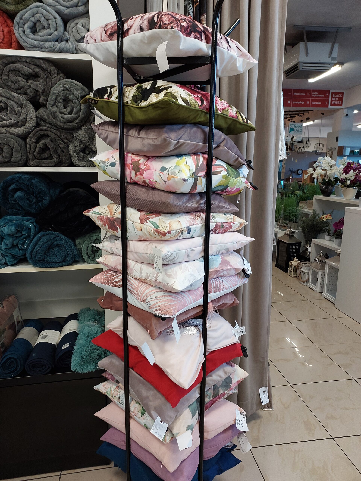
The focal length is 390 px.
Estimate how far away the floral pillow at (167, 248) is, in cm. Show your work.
Edge pixels: (96, 245), (251, 241)
Physical span ≈ 56.4 cm
Span in the image = √((251 − 96)² + (245 − 241)²) = 155 px
Depth = focal length × physical span ÷ span in the image = 390 × 56.4 ÷ 155 = 141.9 cm
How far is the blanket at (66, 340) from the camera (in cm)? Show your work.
Edge pixels: (74, 313), (61, 367)
Physical span ≈ 26.6 cm
Span in the image = √((74 − 61)² + (367 − 313)²) = 56 px
Depth = focal length × physical span ÷ span in the image = 390 × 26.6 ÷ 56 = 185.2 cm
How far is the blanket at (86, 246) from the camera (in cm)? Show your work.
Edge pixels: (93, 231), (93, 264)
Physical span ≈ 14.8 cm
Span in the image = 264 − 231 = 33 px
Depth = focal length × physical span ÷ span in the image = 390 × 14.8 ÷ 33 = 174.9 cm
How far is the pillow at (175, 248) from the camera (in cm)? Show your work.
Edge pixels: (95, 246), (251, 241)
Physical span ≈ 56.5 cm
Span in the image = √((251 − 95)² + (246 − 241)²) = 156 px
Depth = focal length × physical span ÷ span in the image = 390 × 56.5 ÷ 156 = 141.2 cm
